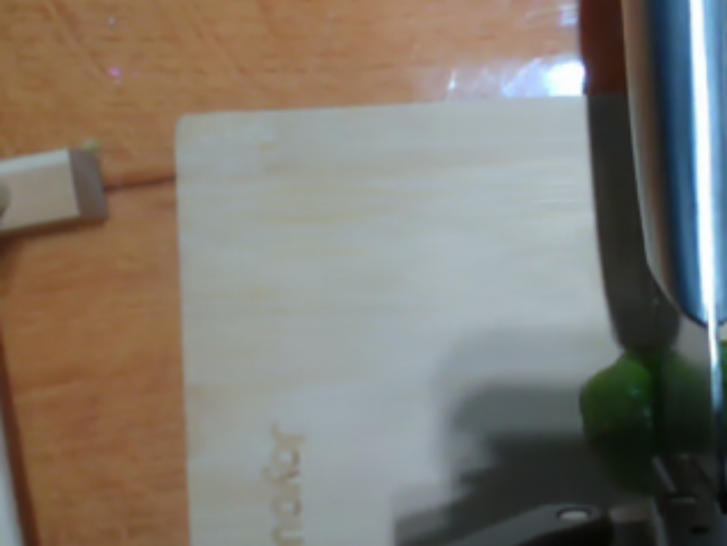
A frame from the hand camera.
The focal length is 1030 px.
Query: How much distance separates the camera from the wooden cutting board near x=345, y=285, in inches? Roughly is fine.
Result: About 11 in from the camera.
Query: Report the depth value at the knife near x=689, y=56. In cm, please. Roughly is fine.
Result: It's 17 cm away.
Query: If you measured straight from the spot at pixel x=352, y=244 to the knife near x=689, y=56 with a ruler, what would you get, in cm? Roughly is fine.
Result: Straight line: 13 cm.
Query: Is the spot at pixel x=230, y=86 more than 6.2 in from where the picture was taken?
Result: yes
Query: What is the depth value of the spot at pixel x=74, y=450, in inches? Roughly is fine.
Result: I'd estimate 12 in.
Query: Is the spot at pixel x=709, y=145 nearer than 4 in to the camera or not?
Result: no
